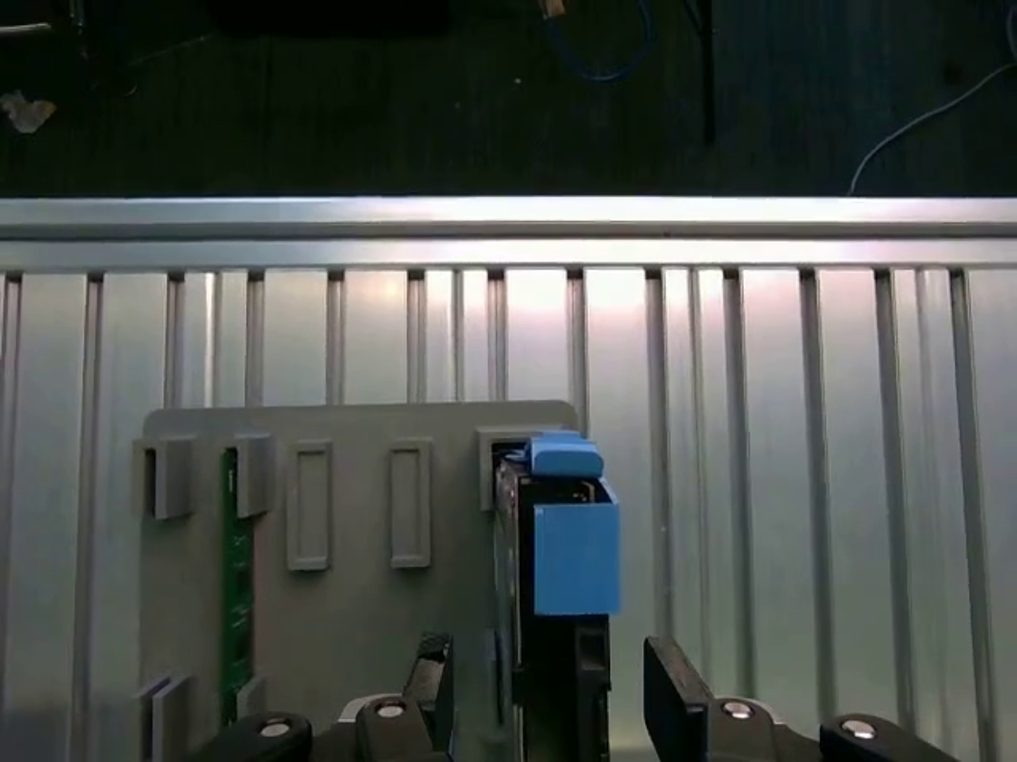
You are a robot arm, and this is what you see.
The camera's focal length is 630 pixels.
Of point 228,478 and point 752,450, point 228,478 is higher.
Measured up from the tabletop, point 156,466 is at 1.2 inches.
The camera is 12.2 inches above the tabletop.
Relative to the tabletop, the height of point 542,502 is 6.2 inches.
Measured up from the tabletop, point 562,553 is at 6.3 inches.
